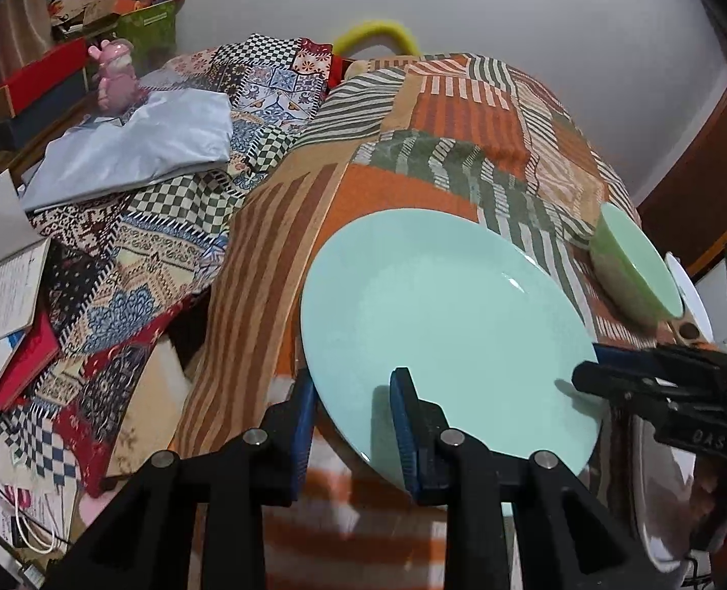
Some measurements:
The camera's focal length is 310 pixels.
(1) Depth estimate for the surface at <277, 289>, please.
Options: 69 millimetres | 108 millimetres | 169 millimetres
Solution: 169 millimetres
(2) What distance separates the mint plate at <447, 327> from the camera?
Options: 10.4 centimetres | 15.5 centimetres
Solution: 15.5 centimetres
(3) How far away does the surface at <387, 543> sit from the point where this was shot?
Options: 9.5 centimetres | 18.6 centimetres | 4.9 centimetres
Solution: 9.5 centimetres
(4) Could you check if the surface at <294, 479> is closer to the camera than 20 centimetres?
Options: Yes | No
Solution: Yes
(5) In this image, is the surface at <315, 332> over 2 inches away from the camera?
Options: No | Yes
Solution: Yes
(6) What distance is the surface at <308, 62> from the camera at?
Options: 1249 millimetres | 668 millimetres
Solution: 668 millimetres
